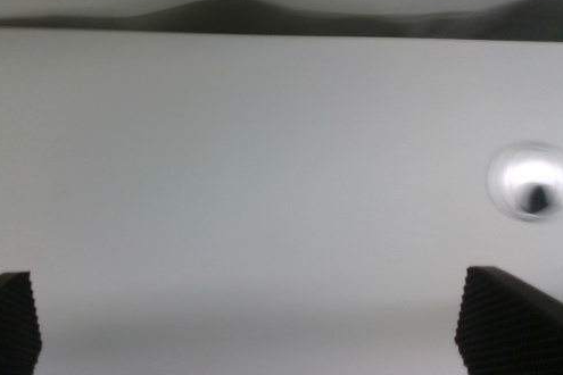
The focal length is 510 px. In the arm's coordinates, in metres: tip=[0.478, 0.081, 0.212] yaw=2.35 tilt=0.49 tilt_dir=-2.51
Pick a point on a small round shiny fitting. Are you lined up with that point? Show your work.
Small round shiny fitting: at (531, 182)
Where the gripper would land: (213, 259)
Gap right in the picture ~ 0.223 m
Gap up in the picture ~ 0.055 m
Picture right, in the arm's axes = (cos(yaw), sin(yaw)) = (cos(2.35), sin(2.35)) = (-0.703, 0.711)
Picture up, in the arm's axes = (-sin(yaw), cos(yaw)) = (-0.711, -0.703)
Move = gap right * picture right + gap up * picture up = 0.223 * (-0.703, 0.711) + 0.055 * (-0.711, -0.703) = (-0.196, 0.120) m
Goal = tip + move = (0.478, 0.081) + (-0.196, 0.120) = (0.282, 0.201) m
Distance to move = sqrt((-0.196)**2 + 0.120**2) = 0.230 m
Lined up (within 0.02 m)? 0.230 >= 0.02, so no
